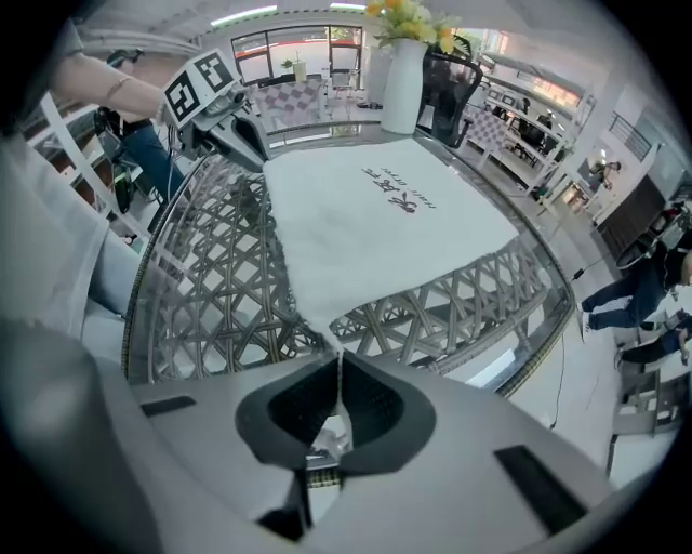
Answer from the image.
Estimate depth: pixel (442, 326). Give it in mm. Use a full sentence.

The distance between the lens and pixel (442, 326) is 130 millimetres.

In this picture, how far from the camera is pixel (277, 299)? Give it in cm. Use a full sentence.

Looking through the camera, pixel (277, 299) is about 15 centimetres away.

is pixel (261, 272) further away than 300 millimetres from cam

no

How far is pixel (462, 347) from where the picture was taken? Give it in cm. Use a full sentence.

Pixel (462, 347) appears at a camera distance of 12 centimetres.

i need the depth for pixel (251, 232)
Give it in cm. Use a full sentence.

Pixel (251, 232) appears at a camera distance of 18 centimetres.

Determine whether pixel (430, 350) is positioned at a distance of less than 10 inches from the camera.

yes

